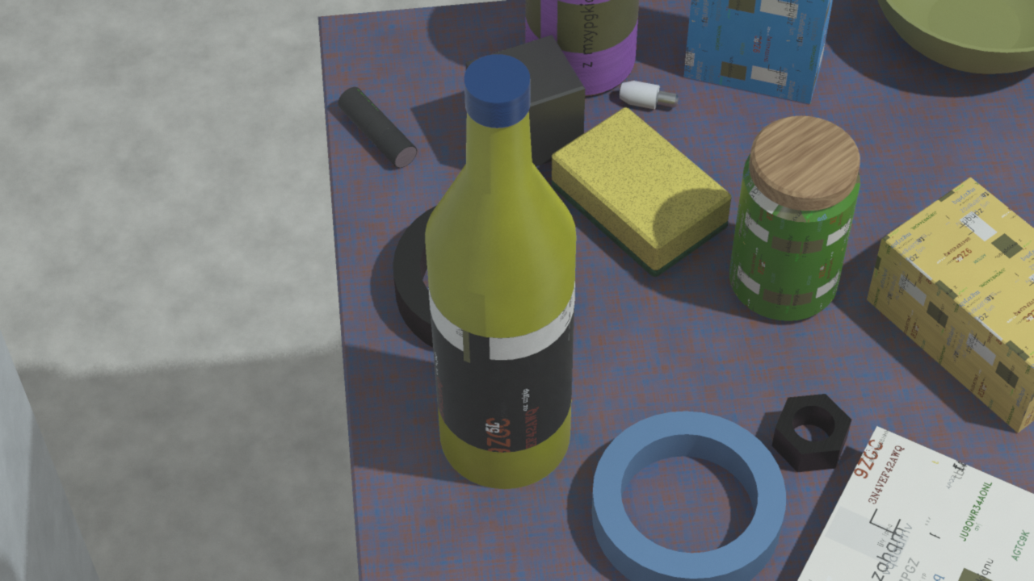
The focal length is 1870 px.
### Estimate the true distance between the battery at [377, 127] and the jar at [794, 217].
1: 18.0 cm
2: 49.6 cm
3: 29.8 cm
3

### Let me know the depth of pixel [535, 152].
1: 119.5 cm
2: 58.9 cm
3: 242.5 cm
1

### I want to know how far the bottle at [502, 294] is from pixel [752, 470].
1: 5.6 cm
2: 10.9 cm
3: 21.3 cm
3

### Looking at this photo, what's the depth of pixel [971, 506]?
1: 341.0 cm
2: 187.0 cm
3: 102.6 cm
3

